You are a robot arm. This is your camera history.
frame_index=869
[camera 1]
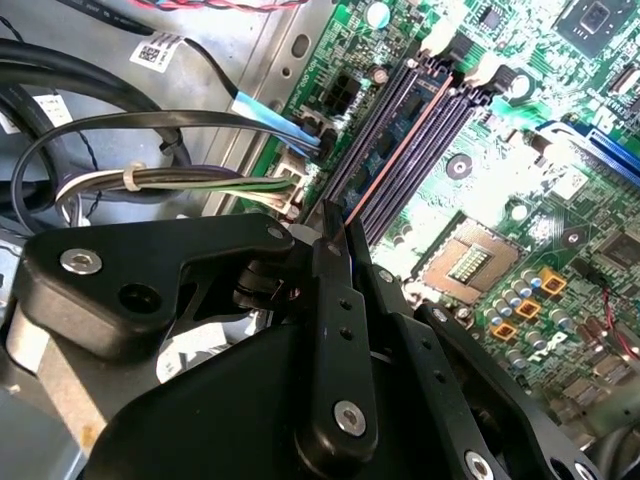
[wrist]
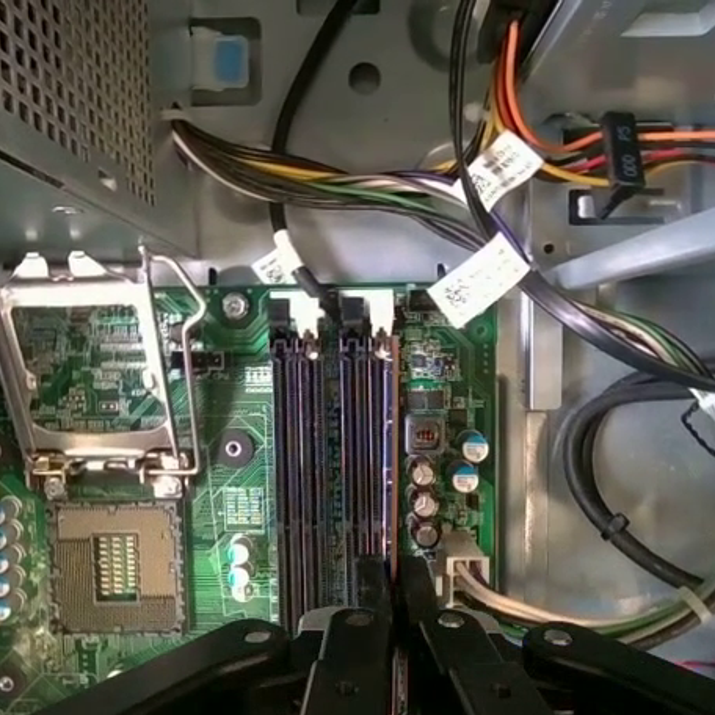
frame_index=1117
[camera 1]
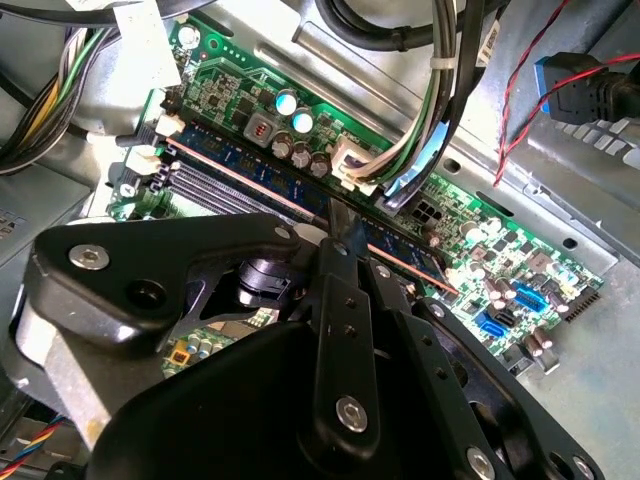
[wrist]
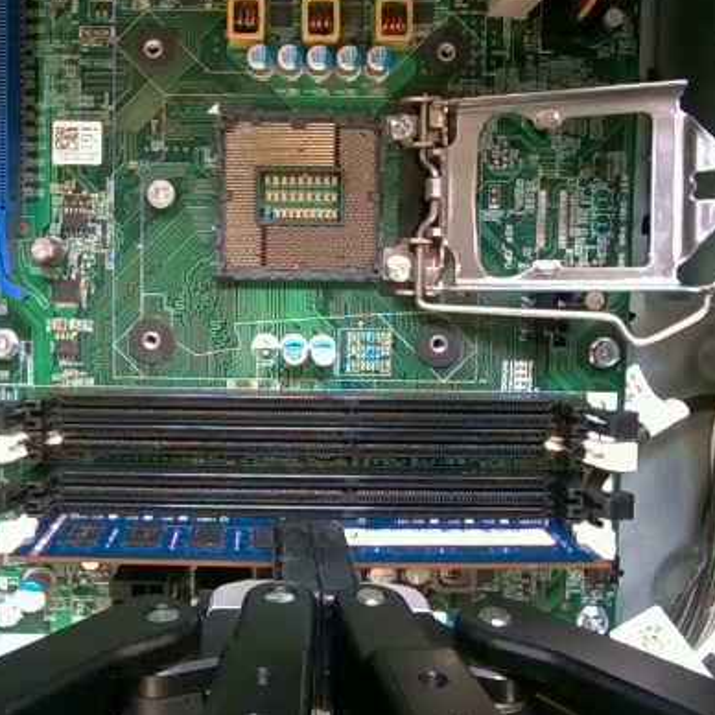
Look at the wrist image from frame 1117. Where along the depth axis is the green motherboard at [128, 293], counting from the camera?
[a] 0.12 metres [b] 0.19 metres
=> [b]
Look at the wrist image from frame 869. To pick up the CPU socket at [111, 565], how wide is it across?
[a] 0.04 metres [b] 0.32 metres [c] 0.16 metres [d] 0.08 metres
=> [a]
